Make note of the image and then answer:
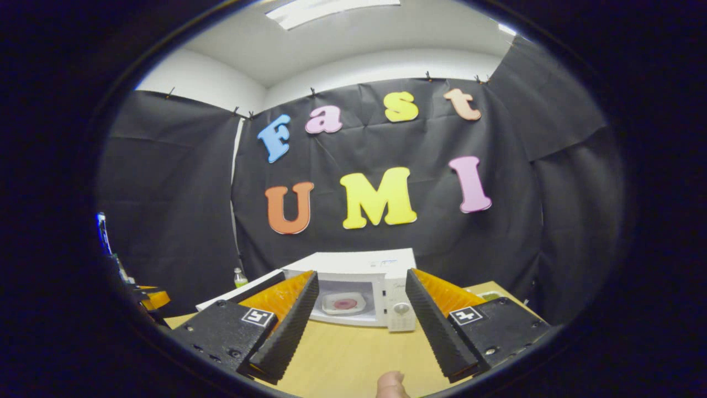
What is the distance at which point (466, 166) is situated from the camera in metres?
0.73

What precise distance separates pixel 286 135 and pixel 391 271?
1059 millimetres

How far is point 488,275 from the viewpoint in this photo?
635 mm

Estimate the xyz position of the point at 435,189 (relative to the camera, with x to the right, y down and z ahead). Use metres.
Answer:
(0.376, -0.073, 0.771)

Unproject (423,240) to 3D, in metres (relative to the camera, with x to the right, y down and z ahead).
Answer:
(0.314, 0.192, 0.753)

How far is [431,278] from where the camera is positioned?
0.12 metres

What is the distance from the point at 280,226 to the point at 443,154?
95.7 centimetres

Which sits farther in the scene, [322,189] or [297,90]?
[297,90]

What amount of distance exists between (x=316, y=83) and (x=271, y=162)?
1230 millimetres

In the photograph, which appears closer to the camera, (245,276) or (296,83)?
(245,276)

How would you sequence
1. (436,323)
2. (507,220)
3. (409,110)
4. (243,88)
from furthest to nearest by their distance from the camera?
(243,88)
(409,110)
(507,220)
(436,323)

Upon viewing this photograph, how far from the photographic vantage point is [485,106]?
2.308ft

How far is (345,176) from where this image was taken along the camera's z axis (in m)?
0.90

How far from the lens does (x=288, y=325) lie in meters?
0.07

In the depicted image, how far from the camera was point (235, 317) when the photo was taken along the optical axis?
57 millimetres

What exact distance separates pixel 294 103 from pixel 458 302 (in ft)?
4.67

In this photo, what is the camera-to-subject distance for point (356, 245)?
832 millimetres

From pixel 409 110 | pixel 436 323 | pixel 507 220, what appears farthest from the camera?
pixel 409 110

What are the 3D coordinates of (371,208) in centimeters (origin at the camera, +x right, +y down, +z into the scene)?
(7.7, 2.7, 84.1)

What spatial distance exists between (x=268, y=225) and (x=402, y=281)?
32.17 inches

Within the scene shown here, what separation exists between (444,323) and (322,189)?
2.925 ft

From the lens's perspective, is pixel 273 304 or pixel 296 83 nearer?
pixel 273 304

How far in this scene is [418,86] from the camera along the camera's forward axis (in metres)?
0.85
